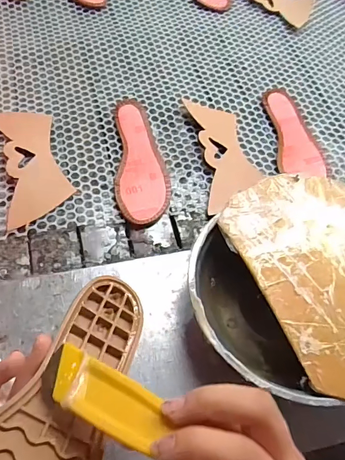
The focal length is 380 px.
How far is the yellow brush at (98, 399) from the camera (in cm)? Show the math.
Opposite edges: (47, 364), (169, 433)
True span across the line of sight ≈ 8.2 cm
Span in the image = √((169 − 47)² + (433 − 364)²) = 140 px
Distance from the camera = focal length × true span ÷ span in the image = 380 × 8.2 ÷ 140 = 22.3 cm
